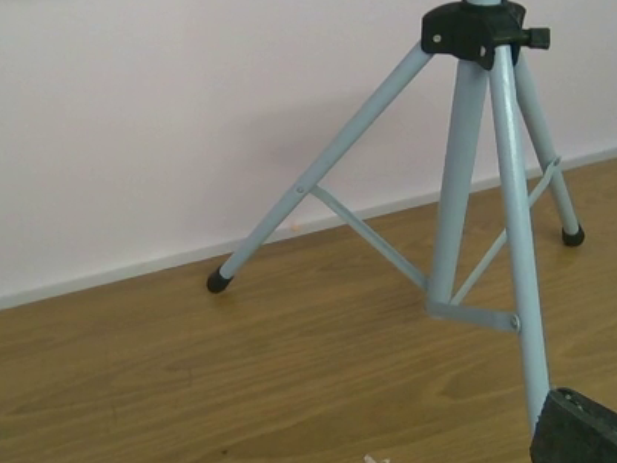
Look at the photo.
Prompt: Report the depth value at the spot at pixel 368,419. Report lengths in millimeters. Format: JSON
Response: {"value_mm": 439}

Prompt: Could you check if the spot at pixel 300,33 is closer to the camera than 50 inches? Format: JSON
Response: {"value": true}

